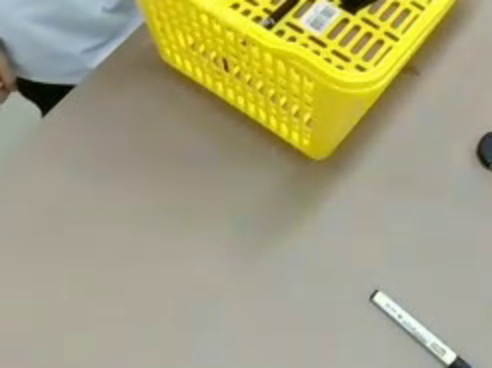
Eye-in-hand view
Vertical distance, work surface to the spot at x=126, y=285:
0.0 cm
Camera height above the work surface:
57.8 cm
